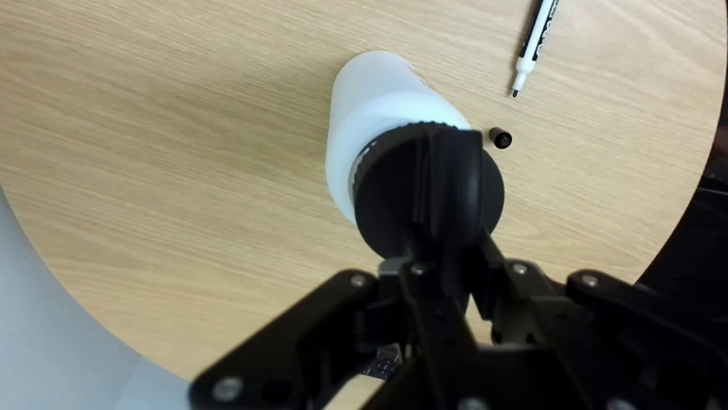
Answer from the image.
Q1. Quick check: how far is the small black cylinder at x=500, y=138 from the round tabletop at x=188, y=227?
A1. 0.350 m.

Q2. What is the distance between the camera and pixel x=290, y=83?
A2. 0.407 m.

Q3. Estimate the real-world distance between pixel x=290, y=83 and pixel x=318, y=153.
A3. 0.076 m.

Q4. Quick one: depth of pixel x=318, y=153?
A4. 0.441 m.

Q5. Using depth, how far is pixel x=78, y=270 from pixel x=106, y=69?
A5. 0.239 m.

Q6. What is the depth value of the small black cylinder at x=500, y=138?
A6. 0.422 m.

